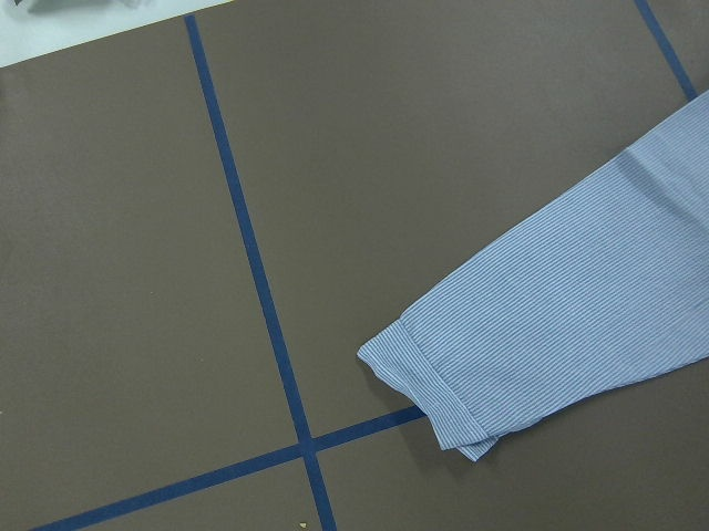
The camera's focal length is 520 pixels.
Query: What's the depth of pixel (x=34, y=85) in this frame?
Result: 18.2 inches
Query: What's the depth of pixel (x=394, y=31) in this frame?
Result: 18.4 inches
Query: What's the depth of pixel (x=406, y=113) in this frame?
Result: 17.6 inches
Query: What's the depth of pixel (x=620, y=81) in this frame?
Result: 17.7 inches
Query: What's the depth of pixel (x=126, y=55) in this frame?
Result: 18.4 inches
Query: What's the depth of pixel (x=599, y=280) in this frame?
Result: 16.1 inches
